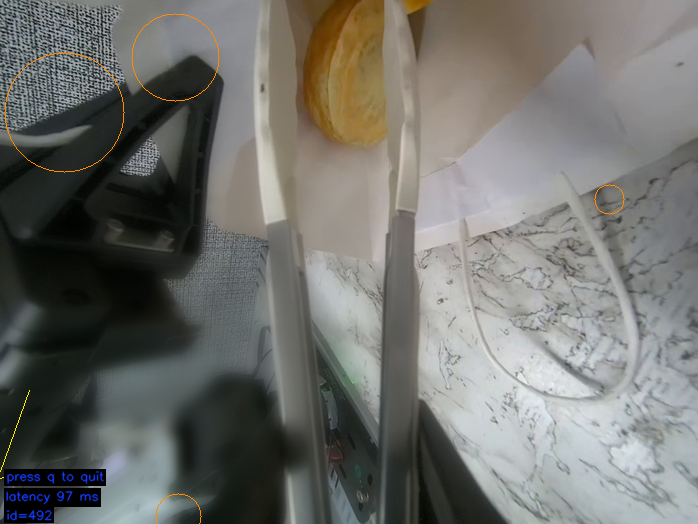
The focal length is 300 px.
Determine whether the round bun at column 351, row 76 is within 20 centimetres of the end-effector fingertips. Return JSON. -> {"value": true}
